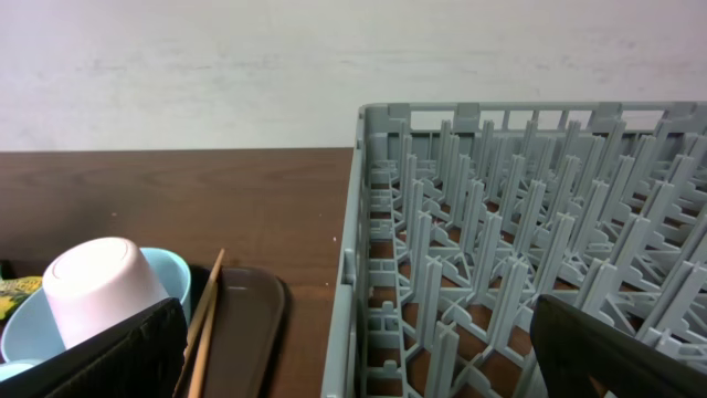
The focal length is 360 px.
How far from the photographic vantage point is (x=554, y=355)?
85mm

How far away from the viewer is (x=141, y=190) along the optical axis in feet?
1.67

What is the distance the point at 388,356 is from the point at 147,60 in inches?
22.27

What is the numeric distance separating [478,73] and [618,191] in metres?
0.27

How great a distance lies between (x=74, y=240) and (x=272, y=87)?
338 millimetres

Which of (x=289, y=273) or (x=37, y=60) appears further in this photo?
(x=37, y=60)

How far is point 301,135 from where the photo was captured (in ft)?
2.01

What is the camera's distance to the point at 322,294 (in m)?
0.33

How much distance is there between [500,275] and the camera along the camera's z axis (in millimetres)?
322

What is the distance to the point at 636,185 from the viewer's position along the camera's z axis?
0.42 meters

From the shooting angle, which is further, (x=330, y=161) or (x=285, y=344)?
(x=330, y=161)

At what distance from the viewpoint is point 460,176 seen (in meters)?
0.40

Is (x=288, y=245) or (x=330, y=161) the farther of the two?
(x=330, y=161)

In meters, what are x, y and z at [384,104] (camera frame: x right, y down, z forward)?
(0.047, -0.127, 0.490)

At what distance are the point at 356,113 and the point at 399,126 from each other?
110 mm

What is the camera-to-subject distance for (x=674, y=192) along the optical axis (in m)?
0.30

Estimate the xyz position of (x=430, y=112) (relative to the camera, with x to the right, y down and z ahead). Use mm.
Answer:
(115, -122, 515)

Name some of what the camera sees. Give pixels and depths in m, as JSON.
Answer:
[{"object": "upturned cup", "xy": [105, 290], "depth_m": 0.227}, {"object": "chopsticks", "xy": [204, 310], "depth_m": 0.306}]
